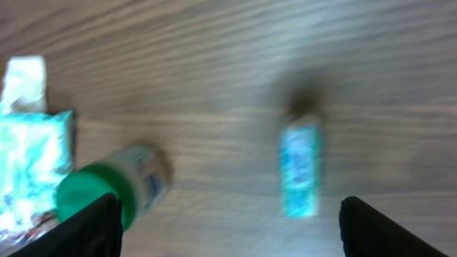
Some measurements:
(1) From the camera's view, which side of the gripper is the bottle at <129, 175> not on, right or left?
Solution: right
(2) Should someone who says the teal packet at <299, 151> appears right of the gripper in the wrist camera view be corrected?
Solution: no
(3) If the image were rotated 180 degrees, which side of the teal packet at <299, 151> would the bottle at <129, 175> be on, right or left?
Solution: right
